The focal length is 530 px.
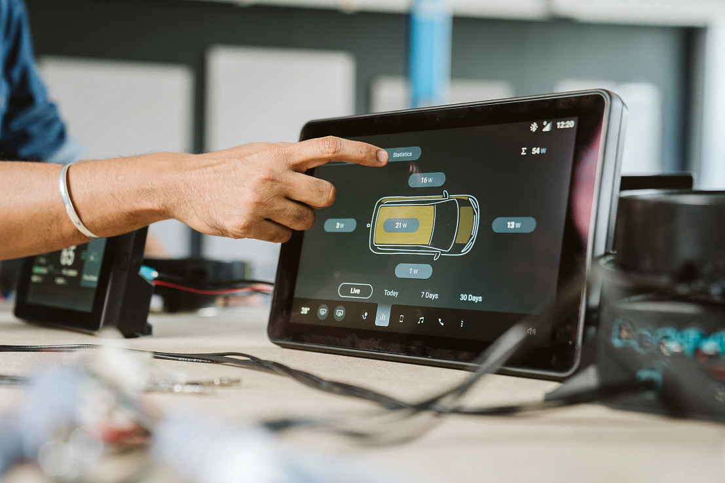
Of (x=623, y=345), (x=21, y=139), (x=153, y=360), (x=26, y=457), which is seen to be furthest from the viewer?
(x=21, y=139)

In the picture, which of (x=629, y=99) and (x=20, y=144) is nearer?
(x=20, y=144)

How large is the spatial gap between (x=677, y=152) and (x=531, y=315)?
4.23 meters

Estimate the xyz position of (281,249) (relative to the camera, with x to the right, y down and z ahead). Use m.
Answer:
(-0.10, 0.01, 0.64)

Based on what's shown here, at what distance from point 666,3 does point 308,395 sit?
4138 millimetres

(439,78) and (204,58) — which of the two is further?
(204,58)

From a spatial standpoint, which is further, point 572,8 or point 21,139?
point 572,8

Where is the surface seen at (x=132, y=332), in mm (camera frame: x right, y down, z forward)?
(-298, 118, 691)

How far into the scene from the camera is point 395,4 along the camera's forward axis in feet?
11.5

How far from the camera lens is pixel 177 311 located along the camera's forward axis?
104 cm

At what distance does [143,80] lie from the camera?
11.4 feet

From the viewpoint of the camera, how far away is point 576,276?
445mm

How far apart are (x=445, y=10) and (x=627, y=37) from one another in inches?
69.2

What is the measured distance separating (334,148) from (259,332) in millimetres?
345

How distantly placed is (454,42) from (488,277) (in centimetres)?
363

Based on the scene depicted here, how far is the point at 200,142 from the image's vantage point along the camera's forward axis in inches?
137

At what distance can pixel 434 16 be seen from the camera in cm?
275

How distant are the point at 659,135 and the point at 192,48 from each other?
3.39 metres

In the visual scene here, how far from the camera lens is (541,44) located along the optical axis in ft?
12.6

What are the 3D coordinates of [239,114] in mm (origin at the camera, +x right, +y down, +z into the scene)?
(-810, -834, 3510)

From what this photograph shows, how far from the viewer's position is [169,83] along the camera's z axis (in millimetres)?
3479

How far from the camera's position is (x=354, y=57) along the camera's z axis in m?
3.67

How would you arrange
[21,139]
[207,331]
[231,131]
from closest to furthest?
[207,331], [21,139], [231,131]
